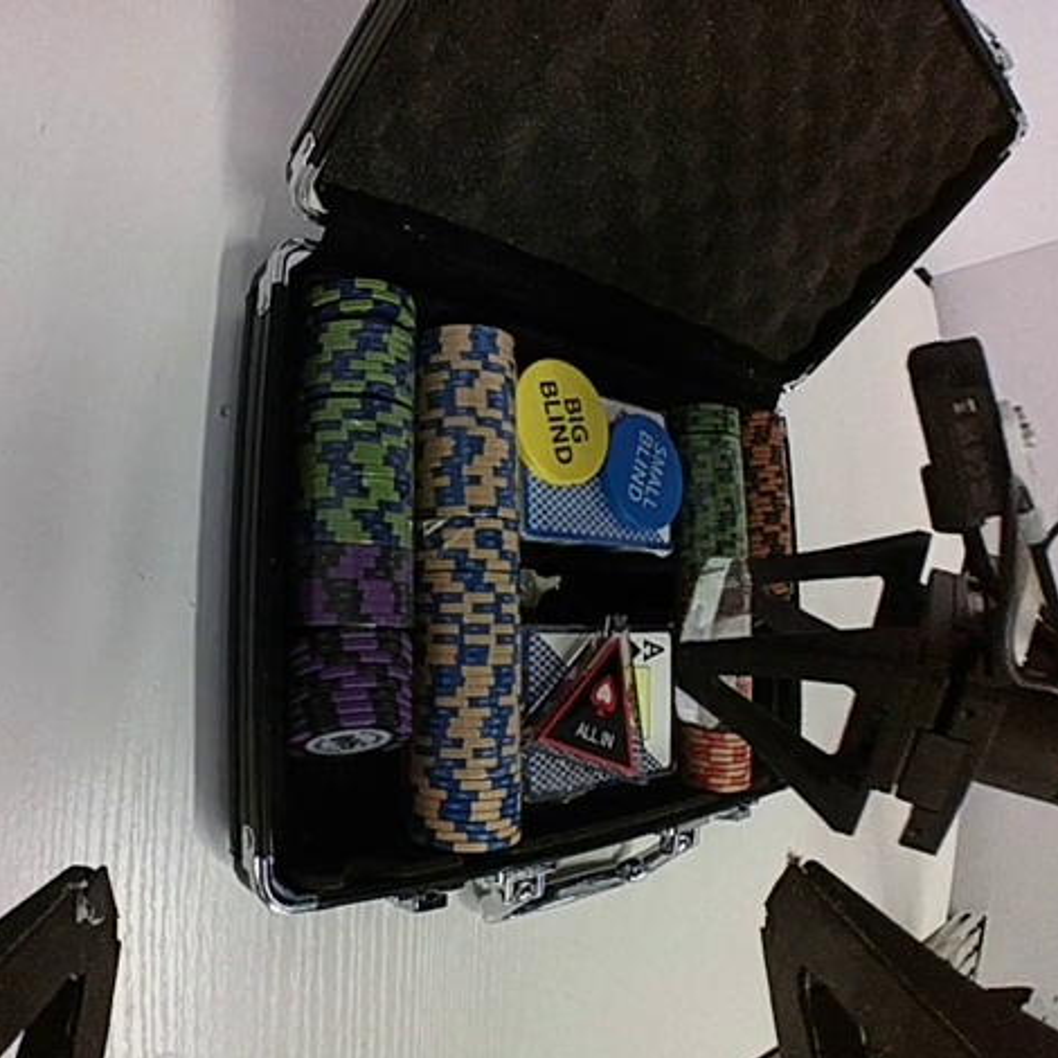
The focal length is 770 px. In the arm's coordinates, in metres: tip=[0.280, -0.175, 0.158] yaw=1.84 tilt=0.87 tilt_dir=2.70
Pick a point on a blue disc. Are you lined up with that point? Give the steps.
Blue disc: at (642, 467)
Going straight down, the gripper lands at: (132, 770)
Error right in the picture ≈ 0.192 m
Error up in the picture ≈ 0.117 m
Picture right, in the arm's axes = (cos(yaw), sin(yaw)) = (cos(1.84), sin(1.84)) = (-0.266, 0.964)
Picture up, in the arm's axes = (-sin(yaw), cos(yaw)) = (-0.964, -0.266)
Move = error right × picture right + error up × picture up = 0.192 × (-0.266, 0.964) + 0.117 × (-0.964, -0.266) = (-0.164, 0.154) m
New position = tip + move = (0.280, -0.175) + (-0.164, 0.154) = (0.116, -0.021) m
Distance to move = √((-0.164)² + 0.154²) = 0.225 m
Lined up (within 0.02 m)? 0.225 ≥ 0.02, so no
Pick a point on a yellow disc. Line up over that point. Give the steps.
Yellow disc: at (563, 428)
Going straight down, the gripper lands at: (132, 770)
Error right in the picture ≈ 0.146 m
Error up in the picture ≈ 0.125 m
Picture right, in the arm's axes = (cos(yaw), sin(yaw)) = (cos(1.84), sin(1.84)) = (-0.266, 0.964)
Picture up, in the arm's axes = (-sin(yaw), cos(yaw)) = (-0.964, -0.266)
Move = error right × picture right + error up × picture up = 0.146 × (-0.266, 0.964) + 0.125 × (-0.964, -0.266) = (-0.159, 0.107) m
New position = tip + move = (0.280, -0.175) + (-0.159, 0.107) = (0.121, -0.068) m
Distance to move = √((-0.159)² + 0.107²) = 0.192 m
Lined up already (within 0.02 m)? 0.192 ≥ 0.02, so no
